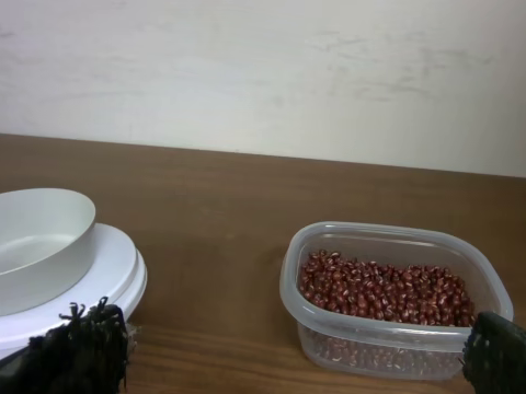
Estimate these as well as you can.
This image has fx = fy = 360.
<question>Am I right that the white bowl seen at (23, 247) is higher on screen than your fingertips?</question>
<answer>Yes.</answer>
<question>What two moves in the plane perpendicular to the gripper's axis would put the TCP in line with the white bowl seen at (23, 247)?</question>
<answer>Left 246 millimeters, down 99 millimeters.</answer>
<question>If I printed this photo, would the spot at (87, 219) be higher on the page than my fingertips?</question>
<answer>Yes.</answer>
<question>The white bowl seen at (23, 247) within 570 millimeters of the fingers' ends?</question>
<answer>Yes.</answer>
